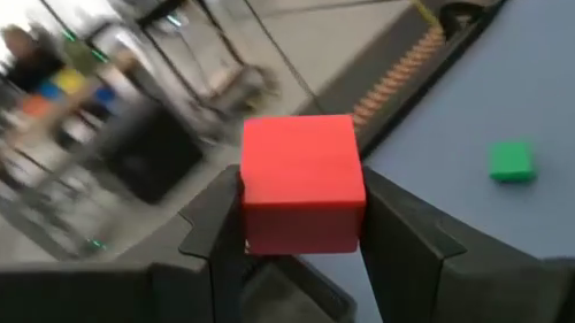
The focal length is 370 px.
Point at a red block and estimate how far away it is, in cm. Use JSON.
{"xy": [301, 198], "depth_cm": 8.9}
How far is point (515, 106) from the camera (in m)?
0.382
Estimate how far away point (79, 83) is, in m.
2.080
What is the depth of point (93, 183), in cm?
294.3
